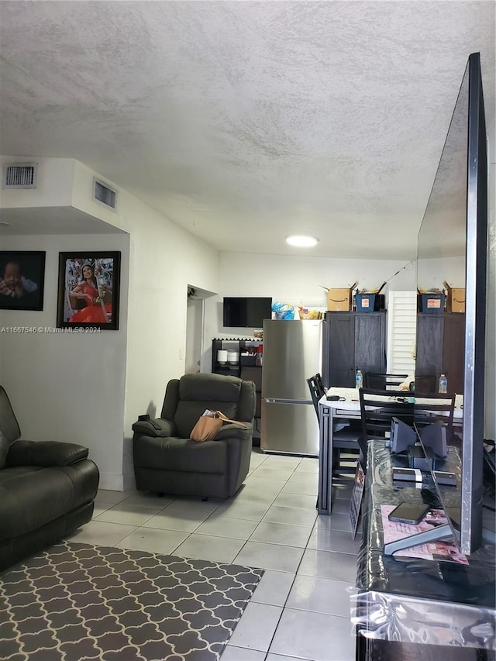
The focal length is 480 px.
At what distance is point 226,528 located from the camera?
3447 mm

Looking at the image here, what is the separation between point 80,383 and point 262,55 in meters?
3.26

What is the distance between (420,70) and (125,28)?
48.3 inches

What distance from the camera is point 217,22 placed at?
1.79 metres

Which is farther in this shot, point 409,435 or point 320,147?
point 320,147

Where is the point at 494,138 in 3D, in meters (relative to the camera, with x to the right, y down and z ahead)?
(1.08, -0.85, 2.10)

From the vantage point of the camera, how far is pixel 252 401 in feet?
15.4

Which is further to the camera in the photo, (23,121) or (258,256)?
(258,256)

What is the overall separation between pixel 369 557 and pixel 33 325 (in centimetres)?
401

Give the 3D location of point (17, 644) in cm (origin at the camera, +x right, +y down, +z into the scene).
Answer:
(-100, 136, 207)

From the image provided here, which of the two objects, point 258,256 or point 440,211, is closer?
point 440,211

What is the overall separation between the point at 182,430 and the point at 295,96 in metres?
3.18

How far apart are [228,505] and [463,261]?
11.2 feet

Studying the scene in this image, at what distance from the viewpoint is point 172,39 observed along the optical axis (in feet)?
6.29

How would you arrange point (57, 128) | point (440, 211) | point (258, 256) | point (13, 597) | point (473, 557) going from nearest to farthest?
1. point (473, 557)
2. point (440, 211)
3. point (13, 597)
4. point (57, 128)
5. point (258, 256)

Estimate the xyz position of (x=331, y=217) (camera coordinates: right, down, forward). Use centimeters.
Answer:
(79, -107, 451)

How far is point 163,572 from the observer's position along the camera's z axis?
2760 mm

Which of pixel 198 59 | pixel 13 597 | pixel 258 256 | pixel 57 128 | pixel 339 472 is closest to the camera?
pixel 198 59

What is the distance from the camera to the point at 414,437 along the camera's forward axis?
7.92 feet

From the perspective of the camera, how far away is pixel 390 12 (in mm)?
1670

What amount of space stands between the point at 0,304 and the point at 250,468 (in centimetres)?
303

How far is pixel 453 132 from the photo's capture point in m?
1.29

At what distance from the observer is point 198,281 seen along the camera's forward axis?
6.02 metres
